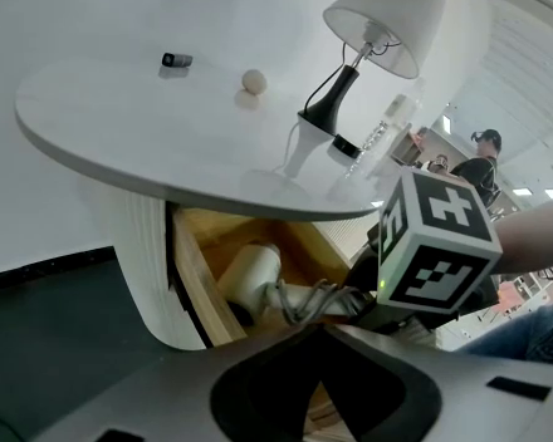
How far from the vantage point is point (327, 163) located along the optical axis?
0.635 ft

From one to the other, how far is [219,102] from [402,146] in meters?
1.707

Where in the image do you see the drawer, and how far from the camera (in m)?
(205, 290), 0.180 m

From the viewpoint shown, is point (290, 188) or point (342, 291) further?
point (342, 291)

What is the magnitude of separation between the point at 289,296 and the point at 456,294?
17.8 centimetres

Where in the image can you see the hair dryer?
(248, 278)

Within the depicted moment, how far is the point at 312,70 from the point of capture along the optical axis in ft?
2.060

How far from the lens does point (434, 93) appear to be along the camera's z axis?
1.162 m

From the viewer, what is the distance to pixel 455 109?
2.821 meters

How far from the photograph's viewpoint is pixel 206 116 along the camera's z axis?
15.1cm

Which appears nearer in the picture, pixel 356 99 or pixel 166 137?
pixel 166 137

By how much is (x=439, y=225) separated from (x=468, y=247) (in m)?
0.022

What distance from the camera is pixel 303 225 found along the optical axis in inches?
14.14

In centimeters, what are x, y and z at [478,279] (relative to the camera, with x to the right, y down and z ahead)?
(12.3, 3.6, 7.3)

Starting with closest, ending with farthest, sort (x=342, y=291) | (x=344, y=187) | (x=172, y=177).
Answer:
(x=172, y=177)
(x=344, y=187)
(x=342, y=291)

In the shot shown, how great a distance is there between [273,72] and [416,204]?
27.83 inches

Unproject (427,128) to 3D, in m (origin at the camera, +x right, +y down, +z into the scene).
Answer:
(1.614, -1.083, 1.572)

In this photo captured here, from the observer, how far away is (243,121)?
0.590 feet

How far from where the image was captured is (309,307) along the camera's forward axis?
20.5cm
